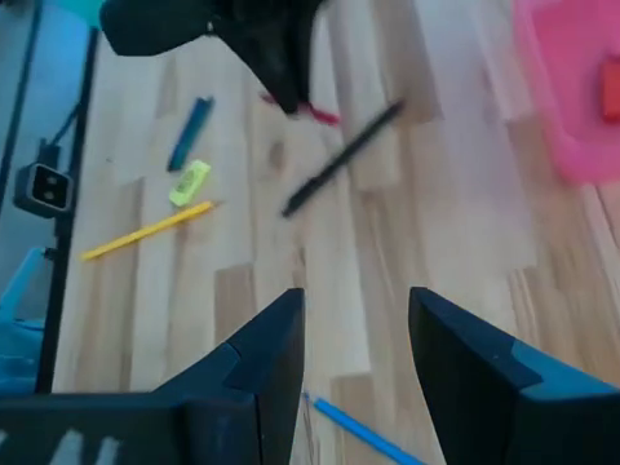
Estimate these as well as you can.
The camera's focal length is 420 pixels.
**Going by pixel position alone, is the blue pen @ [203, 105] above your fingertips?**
yes

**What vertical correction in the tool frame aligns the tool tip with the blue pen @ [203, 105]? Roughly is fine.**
3cm up

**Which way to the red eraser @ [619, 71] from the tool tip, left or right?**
right

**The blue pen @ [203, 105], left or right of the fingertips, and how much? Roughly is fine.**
14cm left

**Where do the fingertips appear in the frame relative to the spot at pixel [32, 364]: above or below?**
above

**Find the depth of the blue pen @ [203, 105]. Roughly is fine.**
45cm

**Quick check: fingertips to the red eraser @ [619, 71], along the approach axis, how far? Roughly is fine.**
23cm

